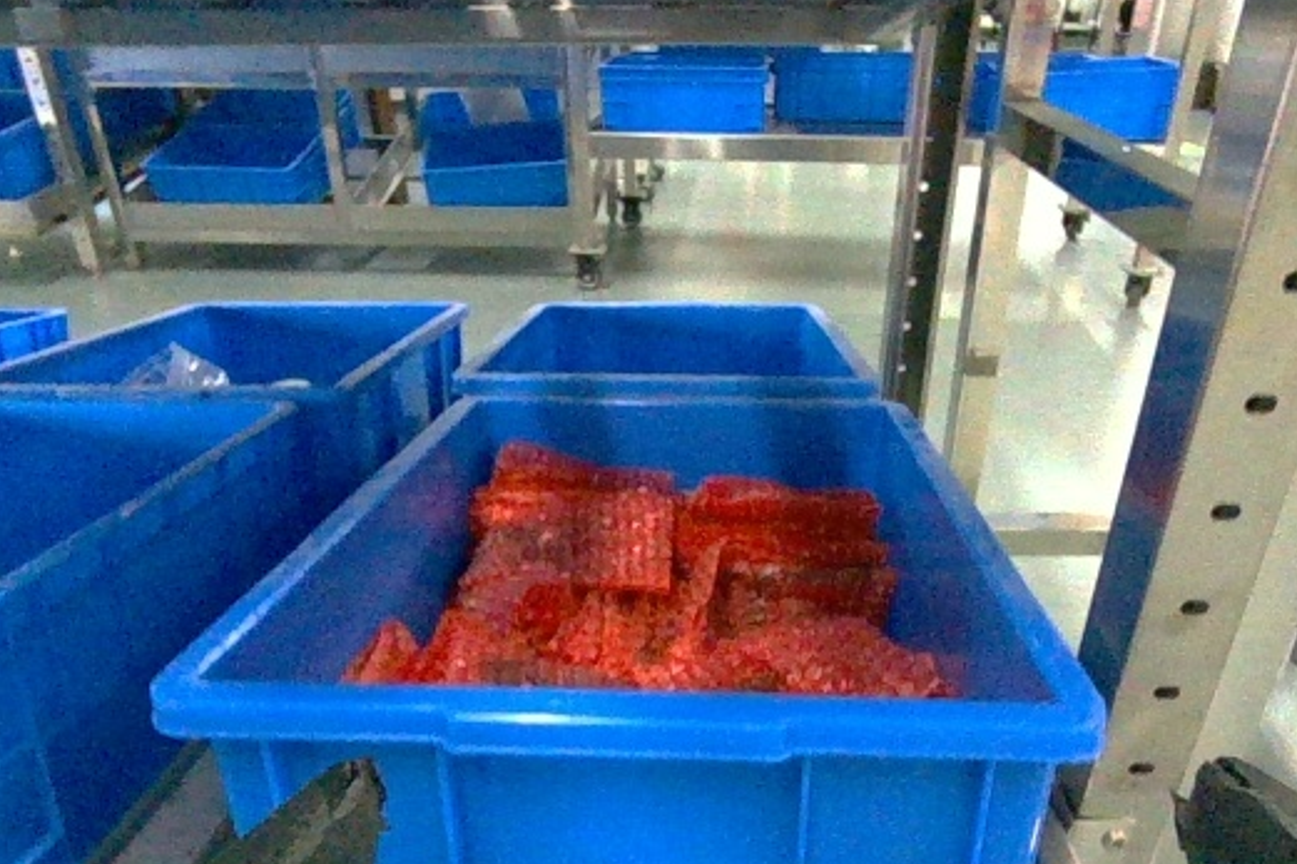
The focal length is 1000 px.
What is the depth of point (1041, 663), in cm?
38.2
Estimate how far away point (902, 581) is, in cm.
65.4
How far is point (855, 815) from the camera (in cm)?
36.6
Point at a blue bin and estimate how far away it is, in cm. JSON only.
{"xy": [603, 852], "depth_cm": 37.8}
